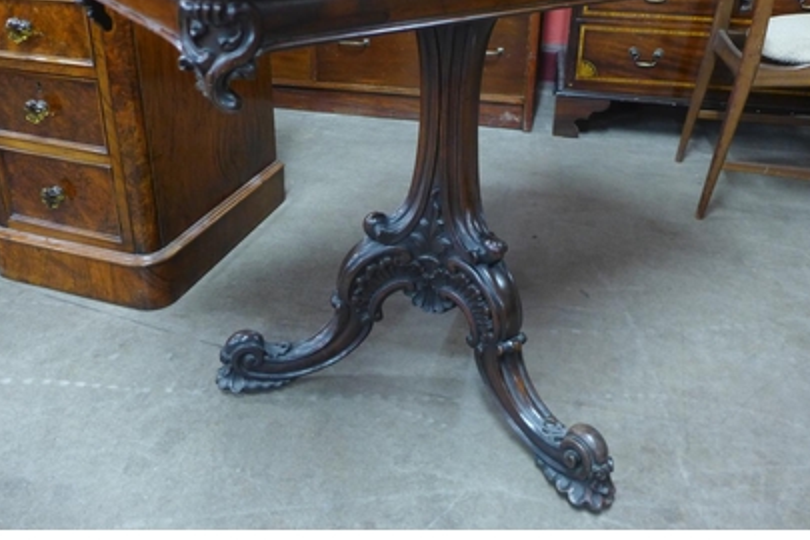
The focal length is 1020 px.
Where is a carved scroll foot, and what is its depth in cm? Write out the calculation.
Position in the image: (541, 427)
Edge pixels: (497, 267), (603, 509)
Size in pixels = √((603 − 497)² + (509 − 267)²) = 264 px
Actual size ≈ 35.6 cm
Distance = focal length × actual size / size in pixels = 1020 × 35.6 / 264 = 137.5 cm
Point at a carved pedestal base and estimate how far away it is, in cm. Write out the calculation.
Position in the image: (439, 277)
Edge pixels: (419, 33), (575, 505)
Size in pixels = √((575 − 419)² + (505 − 33)²) = 497 px
Actual size ≈ 68.3 cm
Distance = focal length × actual size / size in pixels = 1020 × 68.3 / 497 = 140.2 cm
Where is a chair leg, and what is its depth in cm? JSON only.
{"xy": [705, 71], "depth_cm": 220.4}
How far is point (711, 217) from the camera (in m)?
2.058
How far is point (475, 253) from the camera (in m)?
1.385
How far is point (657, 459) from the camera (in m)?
1.416
